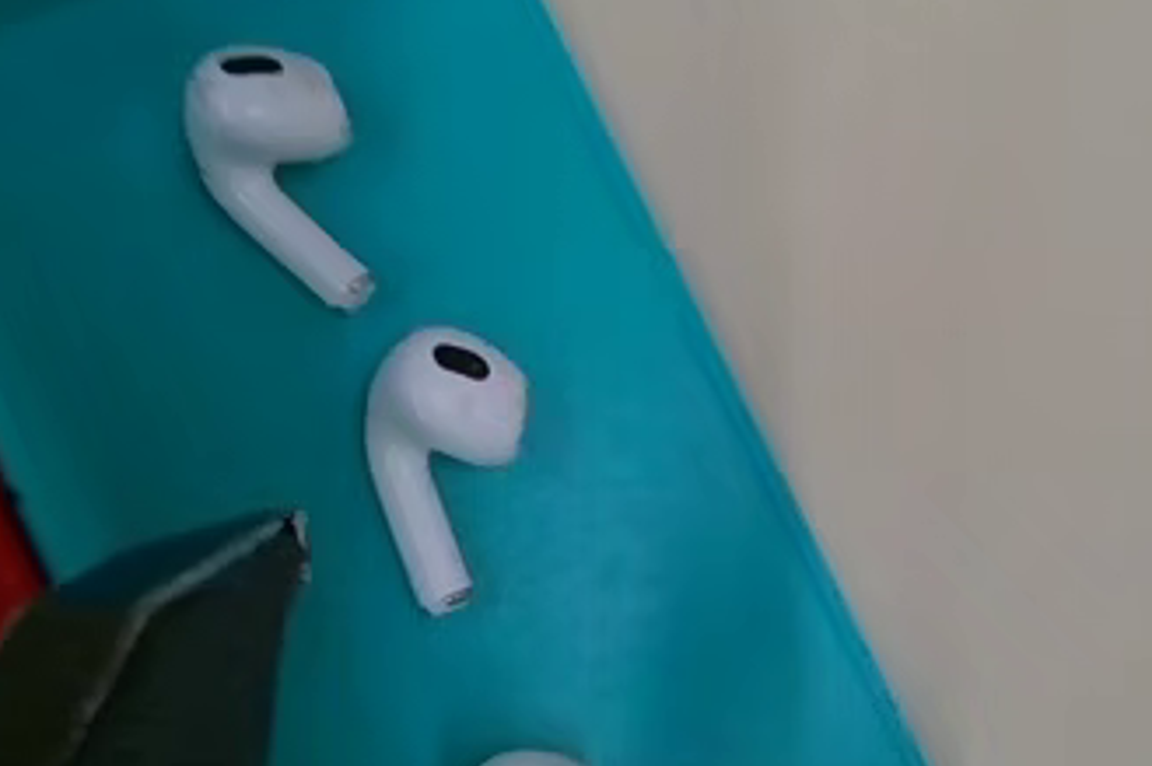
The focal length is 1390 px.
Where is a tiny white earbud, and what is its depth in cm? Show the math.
Pixel: (446, 396)
Edge pixels: (399, 555), (471, 335)
Apparent size = sqrt((471 - 399)^2 + (555 - 335)^2) = 231 px
Physical size ≈ 3.4 cm
Distance from the camera = focal length * physical size / apparent size = 1390 * 3.4 / 231 = 20.5 cm
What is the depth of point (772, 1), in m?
0.232
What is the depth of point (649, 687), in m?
0.216
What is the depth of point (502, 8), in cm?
21.9
